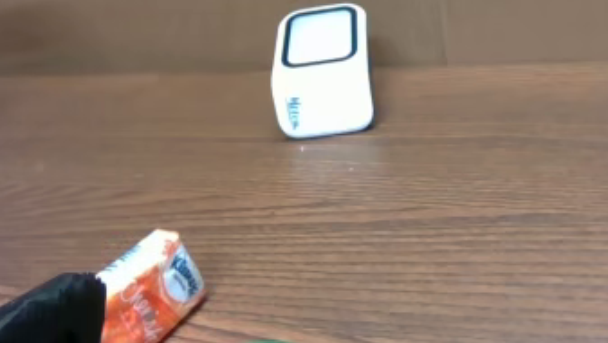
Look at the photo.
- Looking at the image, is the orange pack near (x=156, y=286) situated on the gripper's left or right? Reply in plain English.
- Horizontally, the orange pack near (x=156, y=286) is offset from the gripper to the left.
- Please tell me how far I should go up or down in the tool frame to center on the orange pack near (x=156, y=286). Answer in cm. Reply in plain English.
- The up/down offset of the orange pack near (x=156, y=286) from the tool axis, in the tool frame, is 17.1 cm down.
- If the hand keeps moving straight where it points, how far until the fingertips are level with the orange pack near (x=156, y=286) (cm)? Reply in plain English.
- Along the gripper's pointing direction, the orange pack near (x=156, y=286) lies ahead of the fingertips by 18.7 cm.
